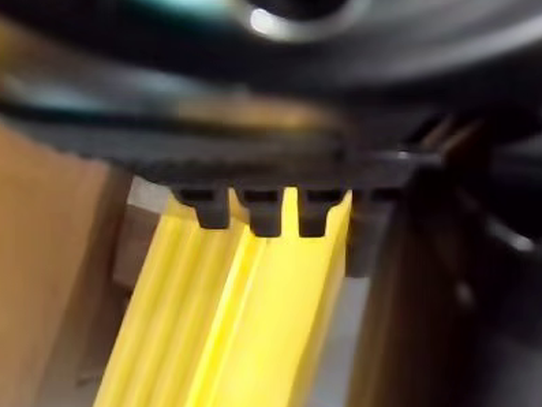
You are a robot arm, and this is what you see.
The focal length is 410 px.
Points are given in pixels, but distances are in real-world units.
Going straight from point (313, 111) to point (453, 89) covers 0.6 inches.
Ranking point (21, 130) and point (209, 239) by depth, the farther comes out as point (209, 239).
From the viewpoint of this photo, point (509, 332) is 1.7 inches away.
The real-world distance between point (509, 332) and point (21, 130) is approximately 2.6 inches.
